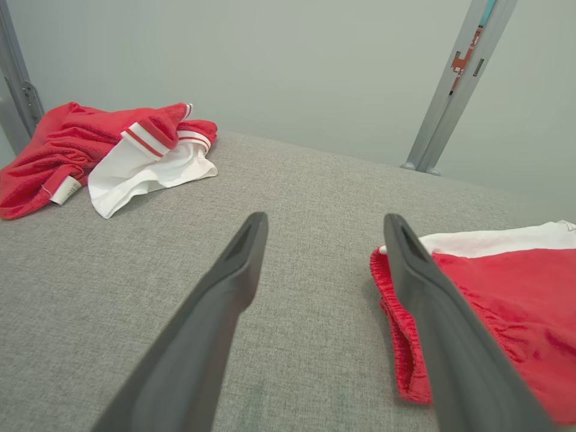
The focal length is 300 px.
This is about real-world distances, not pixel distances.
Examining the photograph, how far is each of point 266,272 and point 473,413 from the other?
0.619ft

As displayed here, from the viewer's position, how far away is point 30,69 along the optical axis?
730 millimetres

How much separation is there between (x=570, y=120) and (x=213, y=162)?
74.9 centimetres

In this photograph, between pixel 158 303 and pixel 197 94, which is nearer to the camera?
pixel 158 303

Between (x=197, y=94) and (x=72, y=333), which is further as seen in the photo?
(x=197, y=94)

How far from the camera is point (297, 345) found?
192mm

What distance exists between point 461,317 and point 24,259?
0.925ft

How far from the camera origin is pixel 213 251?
242 mm

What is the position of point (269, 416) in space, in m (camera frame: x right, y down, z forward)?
(-0.010, 0.110, 0.163)

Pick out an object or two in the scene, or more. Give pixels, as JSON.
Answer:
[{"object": "garment", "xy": [532, 312]}]

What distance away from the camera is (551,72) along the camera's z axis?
0.52m

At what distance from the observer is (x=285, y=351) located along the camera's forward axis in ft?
0.62

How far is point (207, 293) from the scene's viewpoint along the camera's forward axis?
75 mm

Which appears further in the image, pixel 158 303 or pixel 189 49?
pixel 189 49

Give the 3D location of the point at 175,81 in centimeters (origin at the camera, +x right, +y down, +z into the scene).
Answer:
(-25.6, -30.9, 68.4)

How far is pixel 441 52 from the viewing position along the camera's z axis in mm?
542

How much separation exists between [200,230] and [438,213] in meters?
0.25

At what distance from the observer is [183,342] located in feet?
0.21
